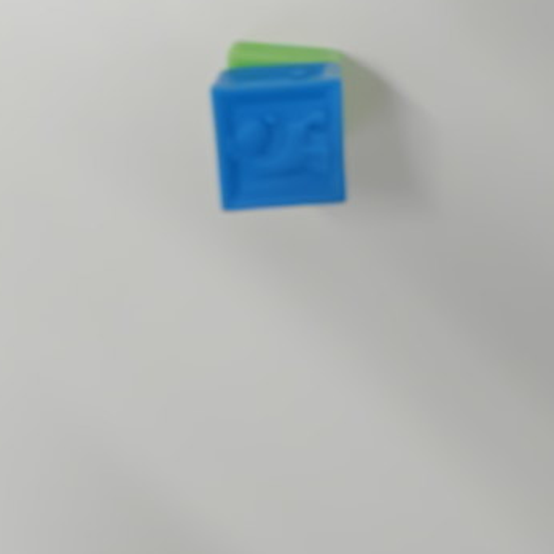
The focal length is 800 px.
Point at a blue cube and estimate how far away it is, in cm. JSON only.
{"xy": [276, 112], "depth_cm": 33.3}
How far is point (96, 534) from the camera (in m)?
0.51
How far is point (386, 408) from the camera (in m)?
0.48
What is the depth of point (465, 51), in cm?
42.4
